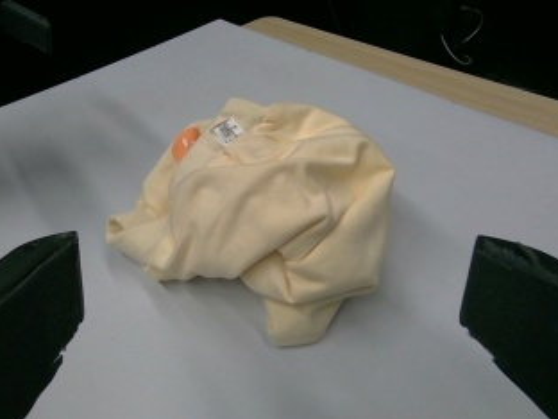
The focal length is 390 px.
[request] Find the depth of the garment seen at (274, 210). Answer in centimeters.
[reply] 21
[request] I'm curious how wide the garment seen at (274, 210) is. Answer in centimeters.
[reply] 13
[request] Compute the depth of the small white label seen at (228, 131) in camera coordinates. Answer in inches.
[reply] 10
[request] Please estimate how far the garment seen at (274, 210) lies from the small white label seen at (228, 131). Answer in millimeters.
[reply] 73
